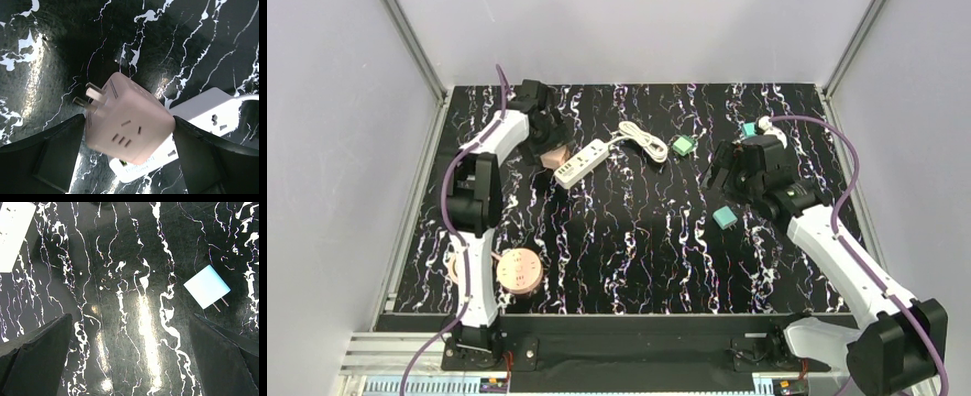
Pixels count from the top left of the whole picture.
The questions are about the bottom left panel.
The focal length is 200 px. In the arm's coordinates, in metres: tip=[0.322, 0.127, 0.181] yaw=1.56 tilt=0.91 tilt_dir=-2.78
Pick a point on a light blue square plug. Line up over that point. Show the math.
Light blue square plug: at (207, 286)
Spot straight below the gripper: (178, 300)
Gap right in the image ≈ 0.042 m
Gap up in the image ≈ 0.021 m
Image right, in the arm's axes = (cos(yaw), sin(yaw)) = (cos(1.56), sin(1.56)) = (0.011, 1.000)
Image up, in the arm's axes = (-sin(yaw), cos(yaw)) = (-1.000, 0.011)
Move = gap right * image right + gap up * image up = 0.042 * (0.011, 1.000) + 0.021 * (-1.000, 0.011) = (-0.021, 0.042) m
Target = tip + move = (0.322, 0.127) + (-0.021, 0.042) = (0.301, 0.169) m
Length of the move = sqrt((-0.021)^2 + 0.042^2) = 0.047 m
Lined up before the move (within 0.02 m)? 0.047 >= 0.02, so no
